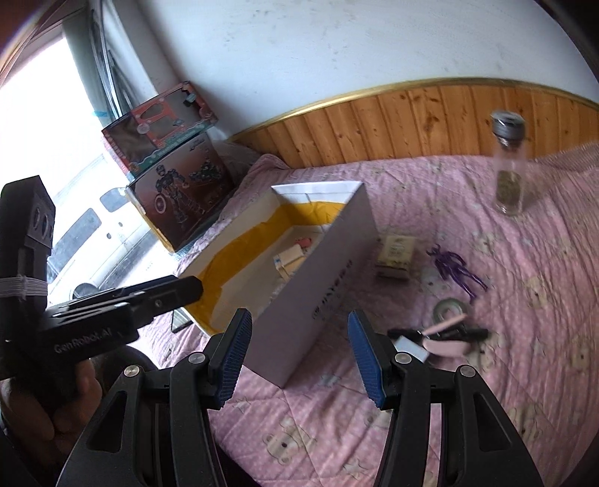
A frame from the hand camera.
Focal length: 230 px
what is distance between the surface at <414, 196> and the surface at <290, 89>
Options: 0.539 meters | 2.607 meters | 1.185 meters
0.539 meters
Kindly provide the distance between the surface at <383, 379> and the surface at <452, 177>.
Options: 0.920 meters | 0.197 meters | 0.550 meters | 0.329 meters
0.550 meters
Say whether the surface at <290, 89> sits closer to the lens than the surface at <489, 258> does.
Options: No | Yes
No
